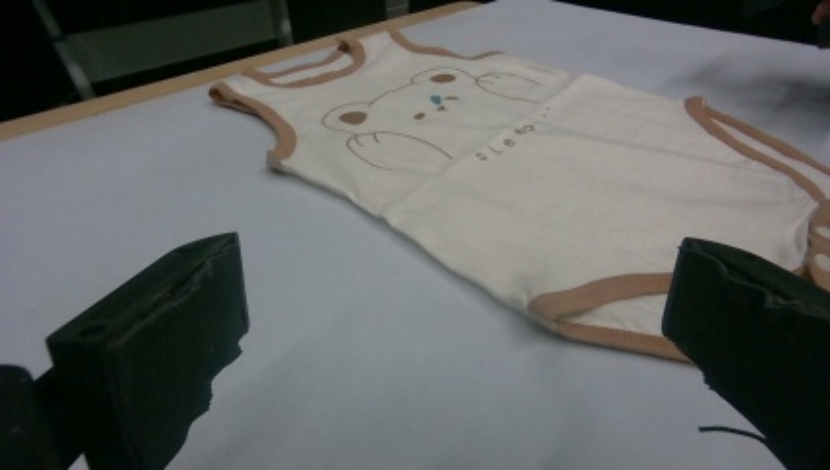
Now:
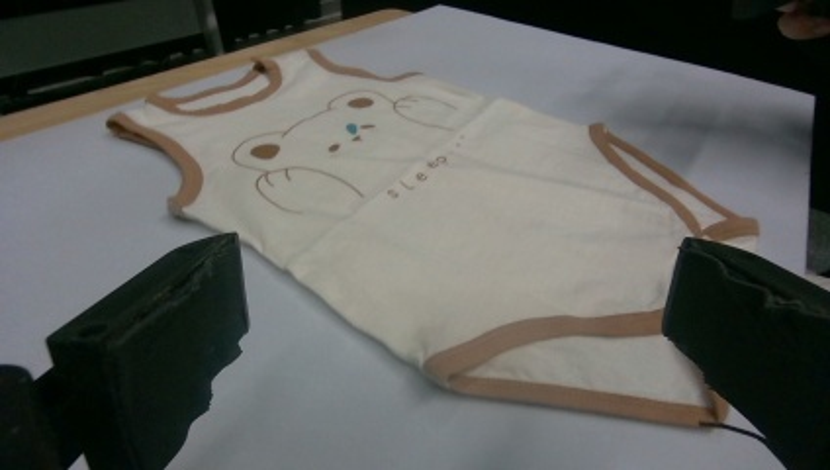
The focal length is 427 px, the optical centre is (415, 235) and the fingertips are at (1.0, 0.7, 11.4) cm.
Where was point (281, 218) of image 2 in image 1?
[373, 173]
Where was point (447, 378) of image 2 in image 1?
[553, 319]
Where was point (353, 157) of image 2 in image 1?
[439, 124]
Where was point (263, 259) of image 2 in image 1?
[356, 208]
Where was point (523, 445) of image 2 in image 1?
[637, 393]
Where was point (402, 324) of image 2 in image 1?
[500, 270]
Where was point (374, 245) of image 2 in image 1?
[466, 200]
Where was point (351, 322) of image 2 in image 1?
[448, 265]
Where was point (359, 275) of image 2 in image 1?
[453, 224]
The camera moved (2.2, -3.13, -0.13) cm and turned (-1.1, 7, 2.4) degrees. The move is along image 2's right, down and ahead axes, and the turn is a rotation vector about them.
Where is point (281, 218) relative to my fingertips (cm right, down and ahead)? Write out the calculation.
Same point in image 1: (373, 173)
Lens distortion: small
Corrected for the turn = (373, 173) rotated by (1.1, -7, -2.4) degrees = (316, 166)
Shift in y = 166 - 218 = -52 px
Pixels from centre = 166 - 235 = -69 px
Depth = (focal length × move down - pixels from centre × move ahead) / shift = (427 × (-3.13) - (-69) × (-0.13)) / (-52) = (-1336.51 - 8.97) / (-52) = -1345.48 / (-52) = 25.9 cm
Right of the camera = (x - centre x) × depth / focal length = (281 - 415) × 25.9 / 427 = -8.1 cm
Down from the camera = (y - centre y) × depth / focal length = (218 - 235) × 25.9 / 427 = -1.0 cm
Offset = (right, down, depth) - fingertips = (-8.1, -1.0, 25.9) - (1.0, 0.7, 11.4) = (-9.1, -1.7, 14.5) cm
Is that point where the fingertips would close? no
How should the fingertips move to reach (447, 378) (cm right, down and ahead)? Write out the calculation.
Same point in image 1: (553, 319)
Lens distortion: small
Corrected for the turn = (553, 319) rotated by (1.1, -7, -2.4) degrees = (500, 303)
Shift in y = 303 - 378 = -75 px
Pixels from centre = 303 - 235 = 68 px
Depth = (focal length × move down - pixels from centre × move ahead) / shift = (427 × (-3.13) - 68 × (-0.13)) / (-75) = (-1336.51 - (-8.84)) / (-75) = -1327.67 / (-75) = 17.7 cm
Right of the camera = (x - centre x) × depth / focal length = (447 - 415) × 17.7 / 427 = 1.3 cm
Down from the camera = (y - centre y) × depth / focal length = (378 - 235) × 17.7 / 427 = 5.9 cm
Offset = (right, down, depth) - fingertips = (1.3, 5.9, 17.7) - (1.0, 0.7, 11.4) = (0.3, 5.2, 6.3) cm
Is that point where the fingertips would close? no
